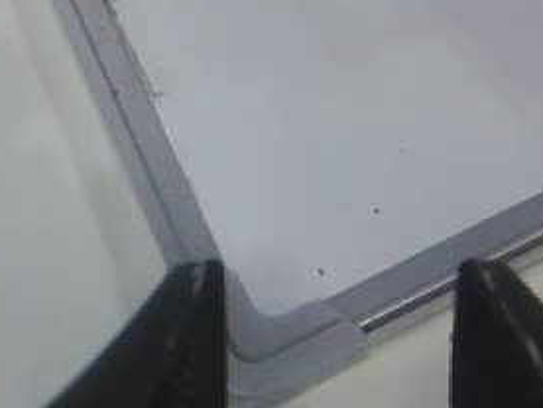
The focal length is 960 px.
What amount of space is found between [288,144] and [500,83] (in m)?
0.08

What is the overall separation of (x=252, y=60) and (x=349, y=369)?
116 mm

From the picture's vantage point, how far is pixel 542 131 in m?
0.33

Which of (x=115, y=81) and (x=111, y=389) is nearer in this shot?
(x=111, y=389)

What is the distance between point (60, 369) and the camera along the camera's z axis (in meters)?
0.32

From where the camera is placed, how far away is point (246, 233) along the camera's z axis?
0.33m

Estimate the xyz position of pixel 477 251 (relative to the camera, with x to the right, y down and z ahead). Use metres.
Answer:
(0.067, 0.015, 0.315)

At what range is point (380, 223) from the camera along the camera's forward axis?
32.3cm

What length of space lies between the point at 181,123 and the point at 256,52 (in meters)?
0.04

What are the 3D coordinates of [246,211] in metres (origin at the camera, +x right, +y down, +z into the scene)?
(-0.008, 0.002, 0.329)

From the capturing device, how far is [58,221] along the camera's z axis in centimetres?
34.0

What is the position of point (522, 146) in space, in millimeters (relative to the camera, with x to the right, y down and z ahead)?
(86, -19, 328)

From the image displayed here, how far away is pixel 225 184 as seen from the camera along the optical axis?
0.33 m

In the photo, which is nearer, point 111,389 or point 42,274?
point 111,389

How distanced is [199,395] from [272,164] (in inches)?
9.21

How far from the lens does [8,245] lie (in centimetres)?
33.8

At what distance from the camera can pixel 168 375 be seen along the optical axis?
0.301 ft

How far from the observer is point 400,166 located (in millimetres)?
330

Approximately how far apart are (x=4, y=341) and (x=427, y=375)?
135mm

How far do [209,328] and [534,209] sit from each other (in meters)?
0.23

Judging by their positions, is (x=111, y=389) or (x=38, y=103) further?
(x=38, y=103)
